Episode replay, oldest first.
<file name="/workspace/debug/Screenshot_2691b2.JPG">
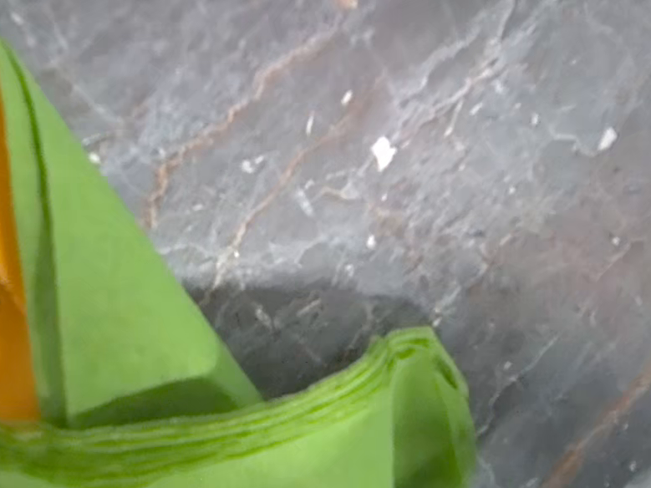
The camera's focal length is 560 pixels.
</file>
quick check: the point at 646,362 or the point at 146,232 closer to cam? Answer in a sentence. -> Comparing the point at 646,362 with the point at 146,232, the nearer to the camera is the point at 146,232.
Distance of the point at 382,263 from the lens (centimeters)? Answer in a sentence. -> Looking through the camera, the point at 382,263 is about 10.6 centimeters away.
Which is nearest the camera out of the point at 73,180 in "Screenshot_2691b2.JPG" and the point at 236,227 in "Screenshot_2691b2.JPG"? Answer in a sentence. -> Checking the point at 73,180 in "Screenshot_2691b2.JPG" against the point at 236,227 in "Screenshot_2691b2.JPG", the one with less depth is the point at 73,180 in "Screenshot_2691b2.JPG".
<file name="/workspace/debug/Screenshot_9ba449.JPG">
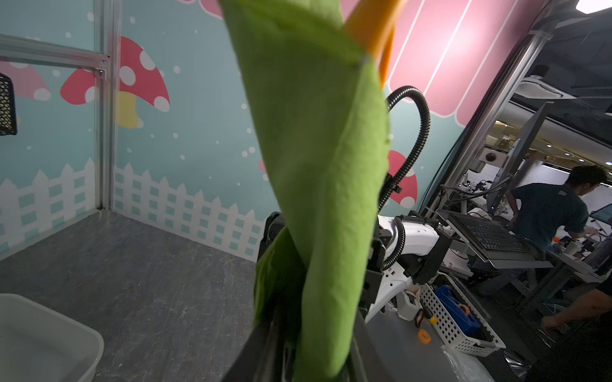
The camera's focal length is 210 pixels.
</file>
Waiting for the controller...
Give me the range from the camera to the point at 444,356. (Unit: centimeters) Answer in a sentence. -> From the viewpoint of this photo, the point at 444,356 is 68.0 centimeters away.
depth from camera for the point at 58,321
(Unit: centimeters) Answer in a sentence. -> The point at 58,321 is at a depth of 37.8 centimeters.
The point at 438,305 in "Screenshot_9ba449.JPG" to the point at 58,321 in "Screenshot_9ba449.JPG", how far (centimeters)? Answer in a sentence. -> As the crow flies, the point at 438,305 in "Screenshot_9ba449.JPG" to the point at 58,321 in "Screenshot_9ba449.JPG" is 98.8 centimeters.
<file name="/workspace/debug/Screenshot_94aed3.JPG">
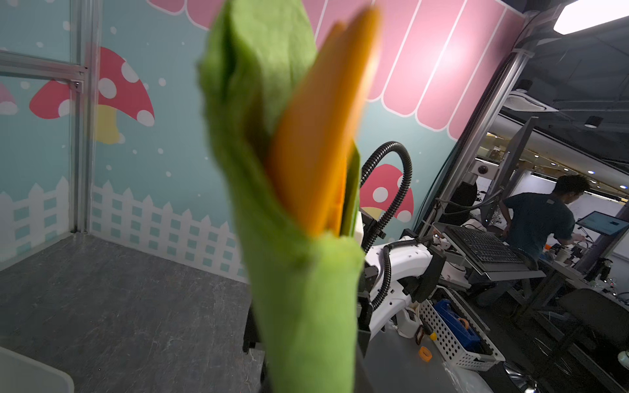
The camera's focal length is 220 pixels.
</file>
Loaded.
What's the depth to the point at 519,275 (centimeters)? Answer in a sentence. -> Along the camera's viewing axis, the point at 519,275 is 63.4 centimeters out.
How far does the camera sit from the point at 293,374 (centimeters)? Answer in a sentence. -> From the viewpoint of this photo, the point at 293,374 is 5.9 centimeters away.
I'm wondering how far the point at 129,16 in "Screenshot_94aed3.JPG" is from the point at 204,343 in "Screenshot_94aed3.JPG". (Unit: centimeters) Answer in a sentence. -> Measured point to point, the point at 204,343 in "Screenshot_94aed3.JPG" and the point at 129,16 in "Screenshot_94aed3.JPG" are 75.5 centimeters apart.
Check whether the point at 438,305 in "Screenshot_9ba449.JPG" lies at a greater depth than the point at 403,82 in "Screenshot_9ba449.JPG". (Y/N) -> Y.
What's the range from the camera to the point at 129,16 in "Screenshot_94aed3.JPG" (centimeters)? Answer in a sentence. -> The camera is separated from the point at 129,16 in "Screenshot_94aed3.JPG" by 53.1 centimeters.
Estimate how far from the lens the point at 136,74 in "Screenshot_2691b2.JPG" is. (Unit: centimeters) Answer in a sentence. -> The distance from the camera to the point at 136,74 in "Screenshot_2691b2.JPG" comes out to 8.1 centimeters.
